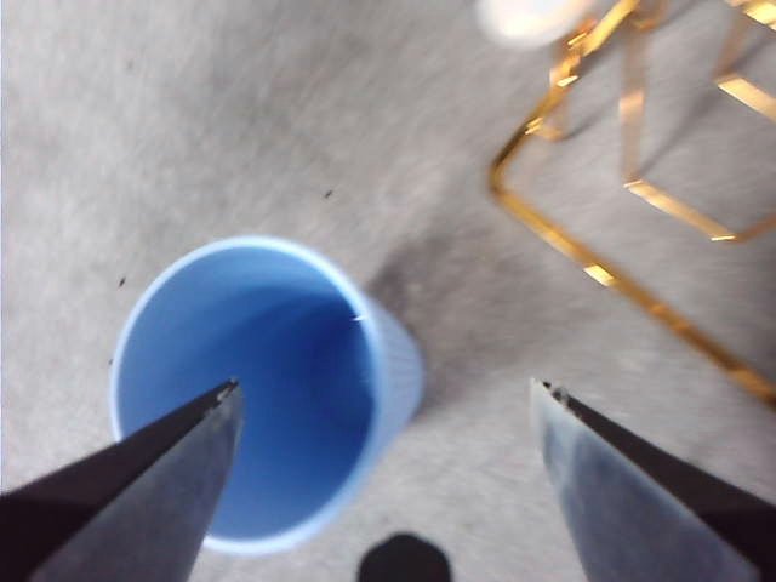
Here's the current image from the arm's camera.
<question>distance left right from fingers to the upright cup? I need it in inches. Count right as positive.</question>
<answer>-2.1</answer>
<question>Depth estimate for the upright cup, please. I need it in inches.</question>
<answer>8.4</answer>
